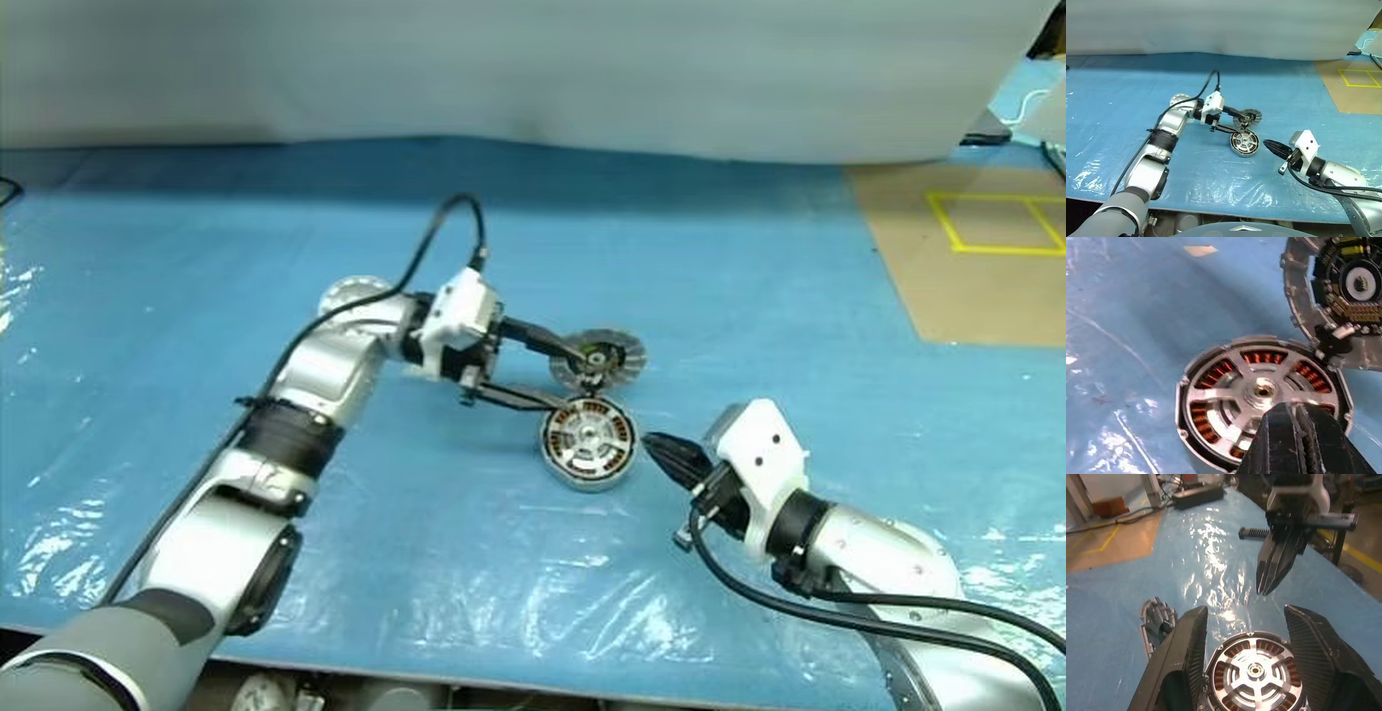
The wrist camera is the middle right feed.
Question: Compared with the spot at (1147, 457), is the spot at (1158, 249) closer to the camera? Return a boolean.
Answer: false

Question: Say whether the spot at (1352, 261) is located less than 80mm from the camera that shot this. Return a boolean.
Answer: false

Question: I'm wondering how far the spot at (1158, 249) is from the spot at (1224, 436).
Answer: 251mm

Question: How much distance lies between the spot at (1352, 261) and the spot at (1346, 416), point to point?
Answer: 78mm

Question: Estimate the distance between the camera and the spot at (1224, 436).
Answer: 165mm

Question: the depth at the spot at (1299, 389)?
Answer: 184mm

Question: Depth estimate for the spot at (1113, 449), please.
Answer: 198mm

